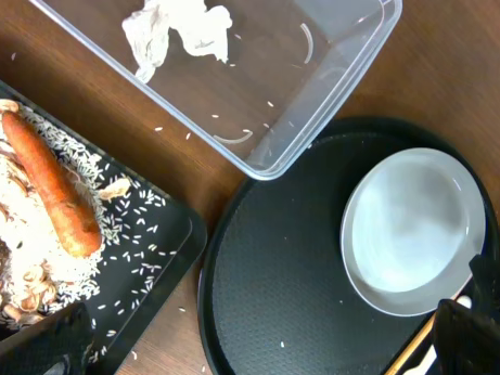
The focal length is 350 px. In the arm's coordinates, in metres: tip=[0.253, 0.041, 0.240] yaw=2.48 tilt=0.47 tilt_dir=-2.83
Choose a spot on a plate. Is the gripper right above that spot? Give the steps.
Plate: at (414, 220)
Going straight down, the gripper lands at: (192, 214)
Gap right in the picture ≈ 0.250 m
Gap up in the picture ≈ -0.014 m
Picture right, in the arm's axes = (cos(yaw), sin(yaw)) = (cos(2.48), sin(2.48)) = (-0.789, 0.614)
Picture up, in the arm's axes = (-sin(yaw), cos(yaw)) = (-0.614, -0.789)
Move = gap right × picture right + gap up × picture up = 0.250 × (-0.789, 0.614) + (-0.014) × (-0.614, -0.789) = (-0.189, 0.165) m
Target = tip + move = (0.253, 0.041) + (-0.189, 0.165) = (0.064, 0.206) m
Distance to move = √((-0.189)² + 0.165²) = 0.251 m
Lined up (within 0.02 m)? 0.251 ≥ 0.02, so no
